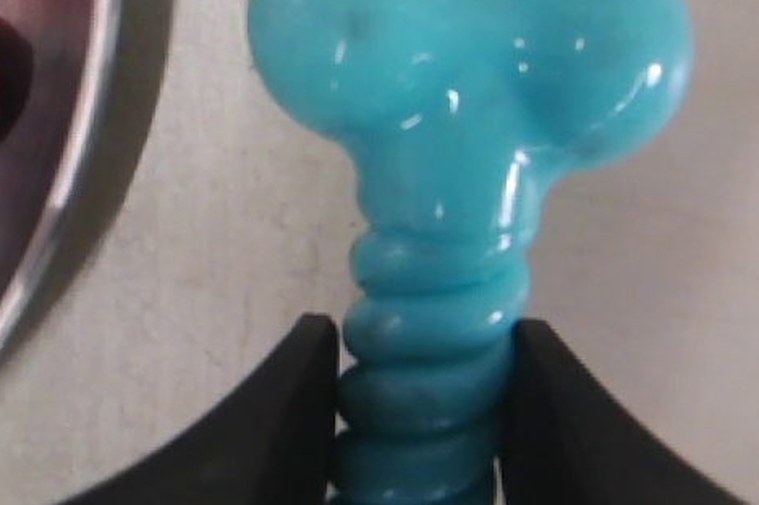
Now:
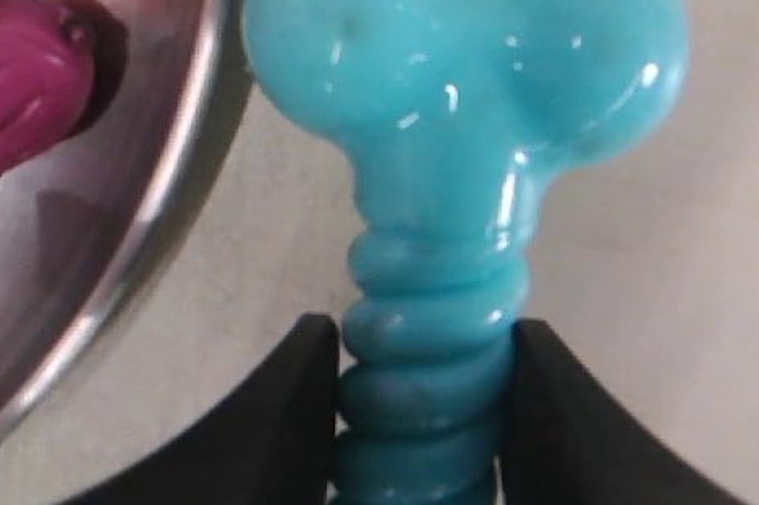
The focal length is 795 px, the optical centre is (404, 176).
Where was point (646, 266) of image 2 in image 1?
[556, 265]
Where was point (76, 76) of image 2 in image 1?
out of view
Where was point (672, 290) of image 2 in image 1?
[582, 288]
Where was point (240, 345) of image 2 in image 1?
[159, 352]
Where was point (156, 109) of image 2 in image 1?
[57, 123]
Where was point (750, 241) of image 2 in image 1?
[656, 238]
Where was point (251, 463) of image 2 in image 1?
on the gripper
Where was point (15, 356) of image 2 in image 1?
out of view
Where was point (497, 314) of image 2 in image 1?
moved
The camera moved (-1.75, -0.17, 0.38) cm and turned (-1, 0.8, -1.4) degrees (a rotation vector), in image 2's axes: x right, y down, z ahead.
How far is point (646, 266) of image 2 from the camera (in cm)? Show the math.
Same point in image 1: (556, 265)
Lens distortion: small
Without the rotation = (556, 265) rotated by (1, -0.8, 1.4) degrees = (542, 254)
Parallax in x = 542 - 646 = -104 px
Pixels from centre = 542 - 404 = 138 px
Depth = (focal length × move right - pixels from centre × move ahead) / parallax = (795 × (-1.75) - 138 × 0.38) / (-104) = (-1391.25 - 52.44) / (-104) = -1443.69 / (-104) = 13.9 cm
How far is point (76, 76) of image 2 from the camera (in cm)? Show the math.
Same point in image 1: out of view, so can't triangulate
Estimated depth ≈ 10.9 cm
